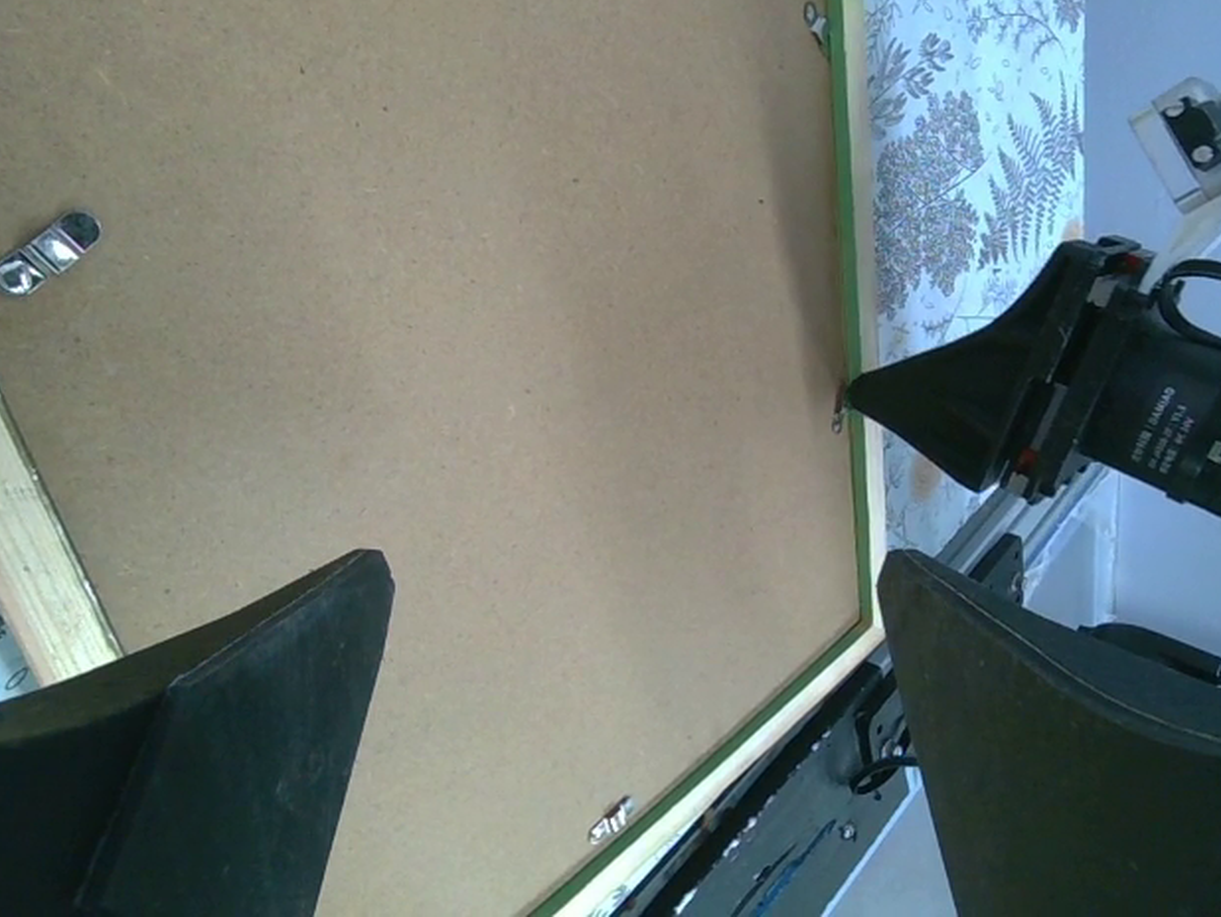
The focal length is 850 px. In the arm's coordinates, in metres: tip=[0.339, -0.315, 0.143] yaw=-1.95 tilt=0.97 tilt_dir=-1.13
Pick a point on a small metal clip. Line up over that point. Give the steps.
Small metal clip: pixel (56, 250)
Where the gripper would land: (331, 449)
Offset right in the picture ≈ -0.058 m
Offset up in the picture ≈ 0.053 m
Picture right, in the arm's axes = (cos(yaw), sin(yaw)) = (cos(-1.95), sin(-1.95)) = (-0.370, -0.929)
Picture up, in the arm's axes = (-sin(yaw), cos(yaw)) = (0.929, -0.370)
Move = offset right × picture right + offset up × picture up = -0.058 × (-0.370, -0.929) + 0.053 × (0.929, -0.370) = (0.071, 0.034) m
Target = tip + move = (0.339, -0.315) + (0.071, 0.034) = (0.410, -0.281) m
Length of the move = √(0.071² + 0.034²) = 0.079 m
Lined up before the move (within 0.02 m)? 0.079 ≥ 0.02, so no
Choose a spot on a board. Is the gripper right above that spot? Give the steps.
Board: pixel (445, 329)
Where the gripper would land: (331, 449)
Offset right in the picture ≈ 0.036 m
Offset up in the picture ≈ 0.031 m
Picture right, in the arm's axes = (cos(yaw), sin(yaw)) = (cos(-1.95), sin(-1.95)) = (-0.370, -0.929)
Picture up, in the arm's axes = (-sin(yaw), cos(yaw)) = (0.929, -0.370)
Move = offset right × picture right + offset up × picture up = 0.036 × (-0.370, -0.929) + 0.031 × (0.929, -0.370) = (0.015, -0.045) m
Target = tip + move = (0.339, -0.315) + (0.015, -0.045) = (0.354, -0.360) m
Length of the move = √(0.015² + (-0.045)²) = 0.047 m
Lined up (within 0.02 m)? 0.047 ≥ 0.02, so no
